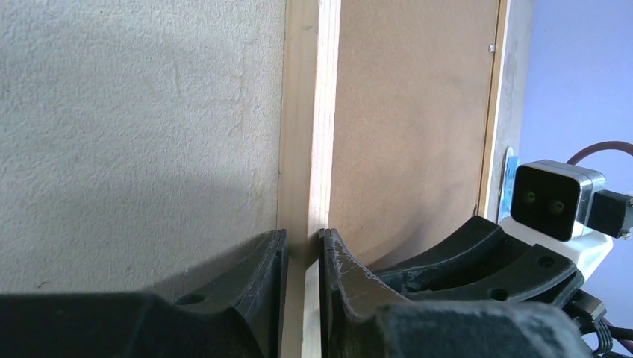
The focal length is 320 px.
Distance of pixel (205, 130) from the lens? Answer in m.
Answer:
0.120
Check: pixel (296, 209) nearer than 0.3 meters to camera? Yes or no?
Answer:
yes
Tell me which of pixel (463, 65) and pixel (596, 97) sits nearer to the lens.
Answer:
pixel (463, 65)
Of the two, pixel (356, 154) and pixel (145, 113), which one is farther back?
Answer:
pixel (356, 154)
Q: distance between pixel (596, 97) and pixel (356, 154)? Answer in m.
Answer:
0.636
For this image, determine the depth of pixel (192, 115). Answer in m.
Answer:
0.116
Can you estimate how far pixel (463, 65) is from pixel (296, 209)? Answer in m.
Answer:
0.254
